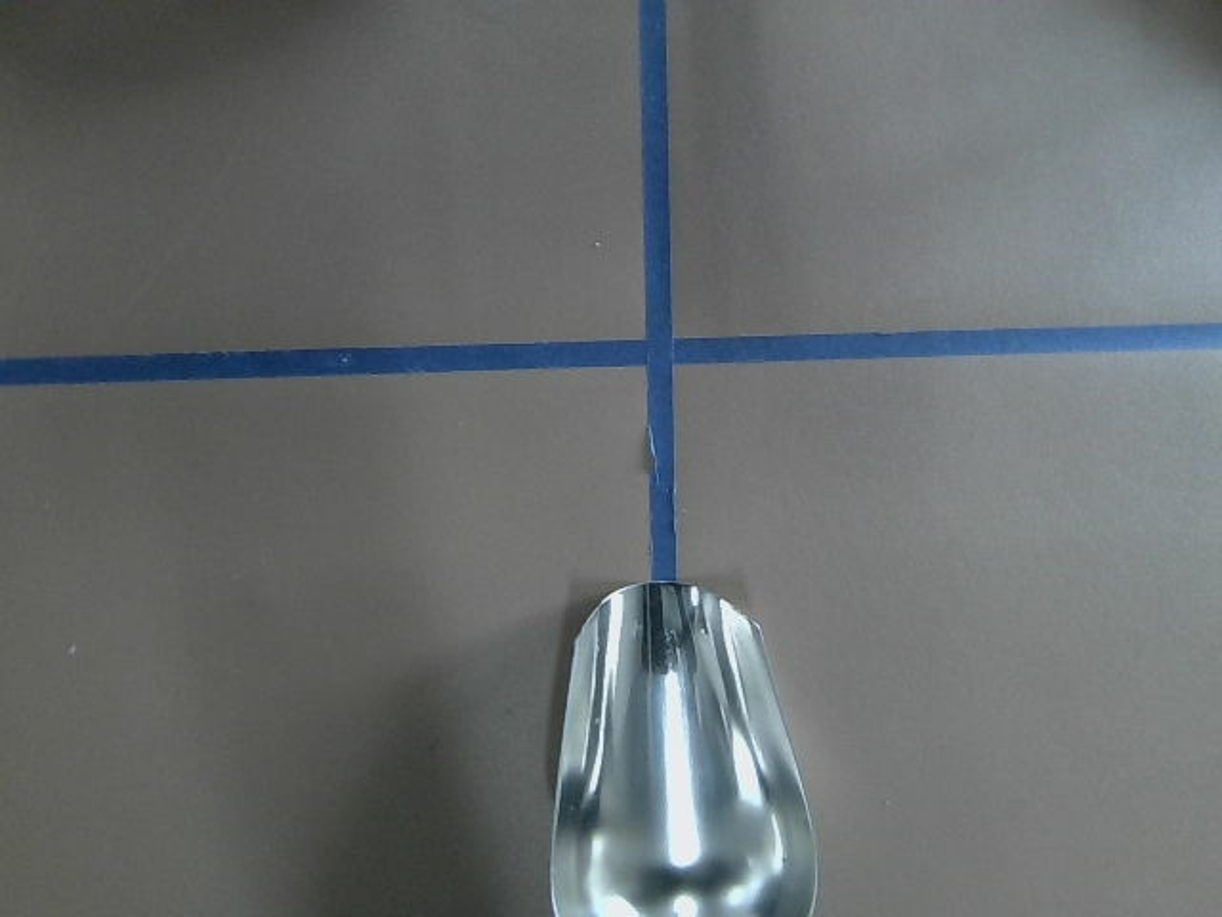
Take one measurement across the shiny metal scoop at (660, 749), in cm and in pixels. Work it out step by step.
Physical size ≈ 8.7 cm
Edge pixels: (562, 749), (791, 749)
Apparent size = 791 − 562 = 229 px
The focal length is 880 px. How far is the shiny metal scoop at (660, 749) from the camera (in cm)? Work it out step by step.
Depth = focal length × physical size / apparent size = 880 × 8.7 / 229 = 33.4 cm
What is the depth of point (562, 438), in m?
0.340
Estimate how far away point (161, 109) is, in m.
0.320
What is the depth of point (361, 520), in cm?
33.7
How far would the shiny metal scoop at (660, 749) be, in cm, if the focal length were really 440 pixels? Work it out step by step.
Depth = focal length × physical size / apparent size = 440 × 8.7 / 229 = 16.7 cm
